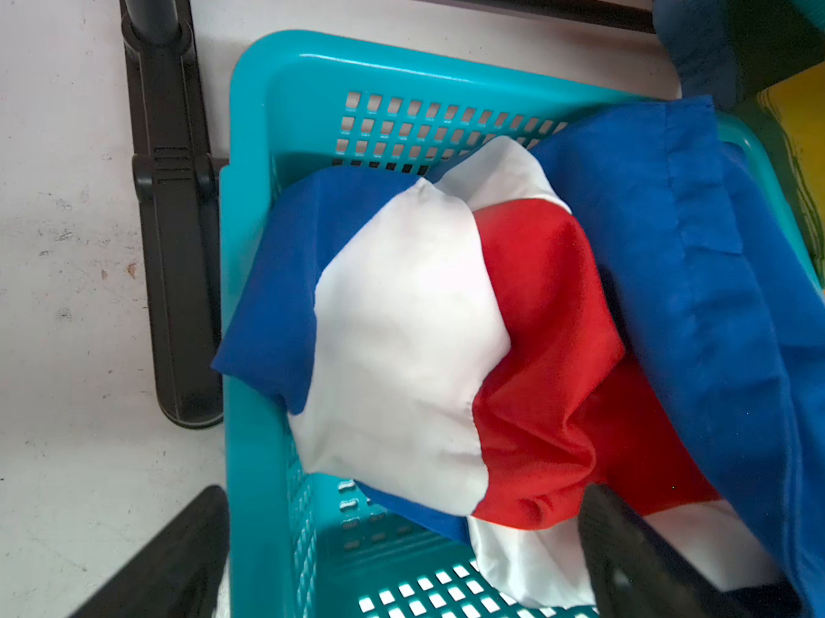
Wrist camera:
Q1. what in-plane offset gets the end effector aligned with the teal basket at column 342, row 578 in the wrist cam view
Report lengths in cm.
A1. 3.2 to the left, then 13.6 down

Q2. How far does the arm still need to advance before the fingertips are even with the teal basket? Report lengths in cm.
A2. 6.1

